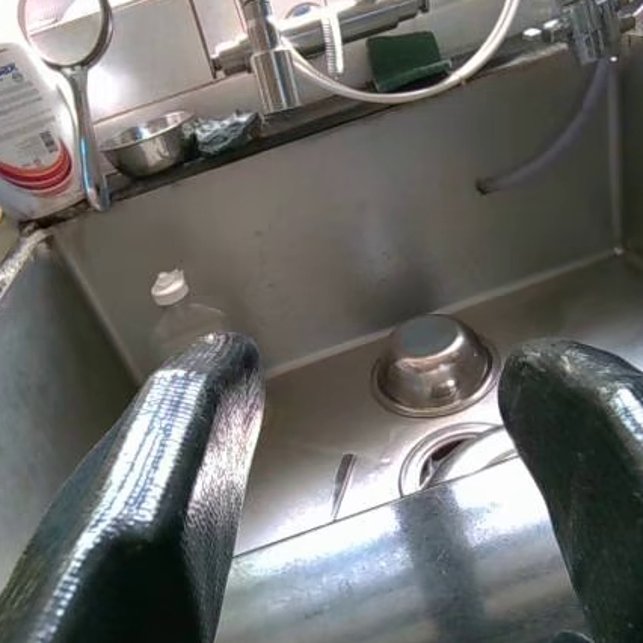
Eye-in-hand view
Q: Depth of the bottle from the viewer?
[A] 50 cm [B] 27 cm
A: A
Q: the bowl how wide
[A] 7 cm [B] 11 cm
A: B
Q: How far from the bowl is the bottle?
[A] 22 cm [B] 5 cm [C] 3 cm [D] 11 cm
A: A
